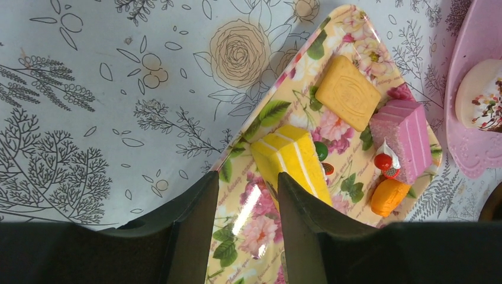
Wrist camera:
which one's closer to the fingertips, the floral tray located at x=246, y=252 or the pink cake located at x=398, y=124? The floral tray
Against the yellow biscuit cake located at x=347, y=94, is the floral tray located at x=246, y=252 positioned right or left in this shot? Left
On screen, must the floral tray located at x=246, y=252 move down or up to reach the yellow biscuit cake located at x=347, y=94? Up
